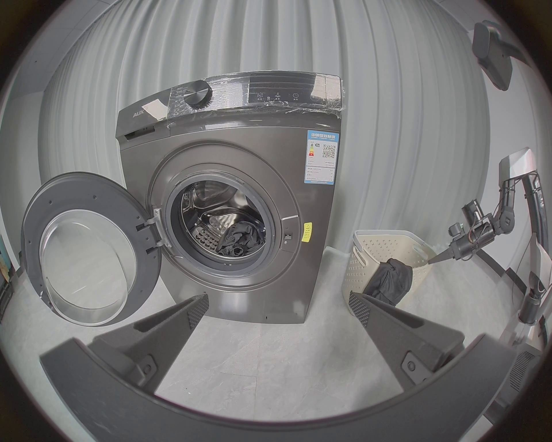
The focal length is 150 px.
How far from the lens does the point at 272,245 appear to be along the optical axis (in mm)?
392

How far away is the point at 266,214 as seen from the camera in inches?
13.90

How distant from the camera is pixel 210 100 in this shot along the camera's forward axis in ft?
0.78

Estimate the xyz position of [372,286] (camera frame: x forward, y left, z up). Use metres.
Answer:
(0.473, -0.366, -0.250)

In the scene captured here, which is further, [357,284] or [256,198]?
[357,284]

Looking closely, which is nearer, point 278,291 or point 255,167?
point 255,167

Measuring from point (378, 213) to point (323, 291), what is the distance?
0.65 m

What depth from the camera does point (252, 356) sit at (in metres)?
0.45

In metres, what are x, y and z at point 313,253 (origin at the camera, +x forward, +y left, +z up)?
(0.393, -0.103, -0.091)

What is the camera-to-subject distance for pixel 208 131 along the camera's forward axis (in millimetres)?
268

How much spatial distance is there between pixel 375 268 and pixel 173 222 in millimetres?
685

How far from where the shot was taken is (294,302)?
0.50 meters

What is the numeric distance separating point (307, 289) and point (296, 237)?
21.2 centimetres

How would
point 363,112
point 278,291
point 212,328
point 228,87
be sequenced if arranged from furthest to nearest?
point 363,112, point 212,328, point 278,291, point 228,87

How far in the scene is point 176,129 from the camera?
264 mm

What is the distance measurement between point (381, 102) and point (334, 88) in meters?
0.75

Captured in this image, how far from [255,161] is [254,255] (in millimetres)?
305

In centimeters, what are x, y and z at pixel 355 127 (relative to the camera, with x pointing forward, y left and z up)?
(72.7, -47.3, 54.4)

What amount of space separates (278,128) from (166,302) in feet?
2.98

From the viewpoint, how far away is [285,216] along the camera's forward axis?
14.05 inches

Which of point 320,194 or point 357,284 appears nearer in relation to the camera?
point 320,194

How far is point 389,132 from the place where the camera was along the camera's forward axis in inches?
26.50

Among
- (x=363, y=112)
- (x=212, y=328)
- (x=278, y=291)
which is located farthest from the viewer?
(x=363, y=112)
